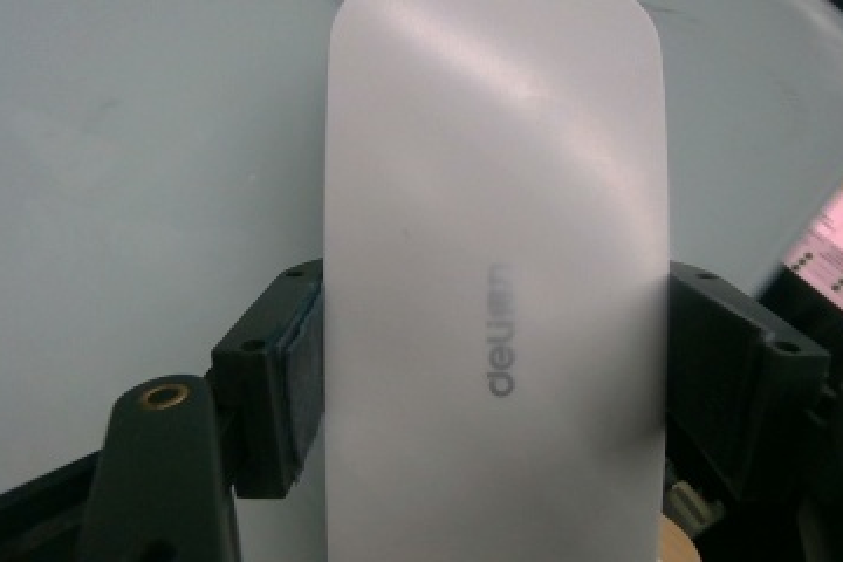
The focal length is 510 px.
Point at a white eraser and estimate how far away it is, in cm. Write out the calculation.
Location: (497, 218)
Edge pixels: (326, 280), (663, 280)
Size in the image = 663 − 326 = 337 px
True size ≈ 6.1 cm
Distance from the camera = focal length × true size / size in the image = 510 × 6.1 / 337 = 9.2 cm
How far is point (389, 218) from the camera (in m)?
0.091
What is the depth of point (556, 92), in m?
0.093
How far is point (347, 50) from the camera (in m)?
0.092
